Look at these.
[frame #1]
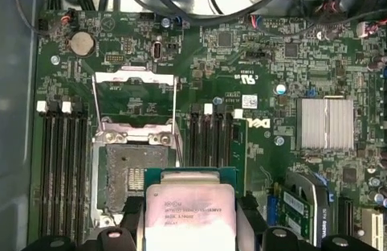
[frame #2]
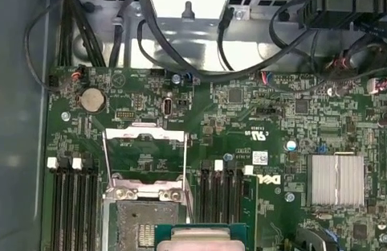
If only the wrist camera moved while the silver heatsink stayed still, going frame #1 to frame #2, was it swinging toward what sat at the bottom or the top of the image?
The top
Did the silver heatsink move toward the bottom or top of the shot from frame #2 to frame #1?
Top
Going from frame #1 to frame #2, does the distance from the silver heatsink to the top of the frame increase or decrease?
Increase
